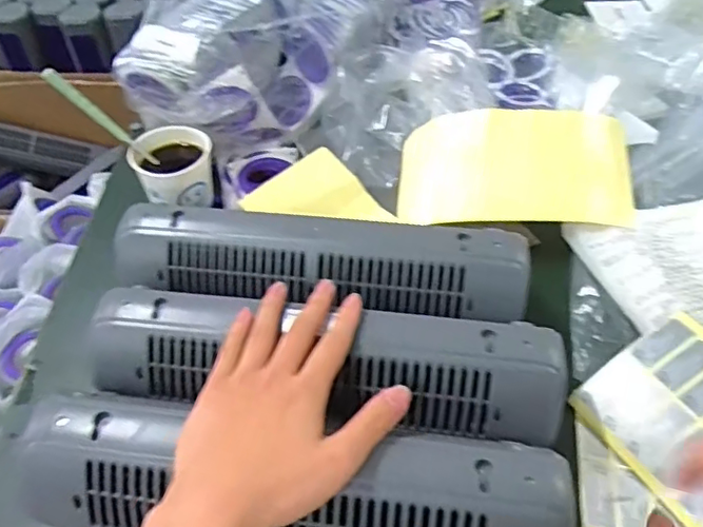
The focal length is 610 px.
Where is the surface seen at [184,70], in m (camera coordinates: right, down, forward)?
(-0.149, -0.172, 0.535)

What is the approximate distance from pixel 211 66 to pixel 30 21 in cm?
87.2

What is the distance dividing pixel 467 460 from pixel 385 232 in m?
0.178

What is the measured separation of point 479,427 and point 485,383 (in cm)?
3.1

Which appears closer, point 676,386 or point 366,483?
point 366,483

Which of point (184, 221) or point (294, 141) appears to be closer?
point (184, 221)

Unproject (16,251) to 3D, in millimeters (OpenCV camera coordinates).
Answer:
(-392, -14, 691)

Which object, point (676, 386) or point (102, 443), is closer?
point (102, 443)

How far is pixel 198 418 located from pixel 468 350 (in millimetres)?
168

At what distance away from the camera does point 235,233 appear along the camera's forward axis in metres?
0.464

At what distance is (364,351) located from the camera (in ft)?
1.264

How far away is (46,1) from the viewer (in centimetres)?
121.0

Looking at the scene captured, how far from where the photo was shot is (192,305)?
0.423 meters

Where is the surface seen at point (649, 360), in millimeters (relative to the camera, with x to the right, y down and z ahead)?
(208, 68, 437)

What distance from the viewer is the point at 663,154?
0.585 metres

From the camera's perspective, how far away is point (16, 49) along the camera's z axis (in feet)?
3.929

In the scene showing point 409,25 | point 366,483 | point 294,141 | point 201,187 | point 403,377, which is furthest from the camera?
point 409,25

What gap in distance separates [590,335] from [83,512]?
0.379m

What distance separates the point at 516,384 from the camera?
0.380 metres

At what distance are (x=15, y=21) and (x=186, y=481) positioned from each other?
1186 mm

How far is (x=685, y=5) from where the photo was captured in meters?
0.732

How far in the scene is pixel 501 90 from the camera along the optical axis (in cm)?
69.9

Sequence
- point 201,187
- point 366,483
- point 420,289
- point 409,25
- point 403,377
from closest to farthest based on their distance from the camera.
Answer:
point 366,483 < point 403,377 < point 420,289 < point 201,187 < point 409,25
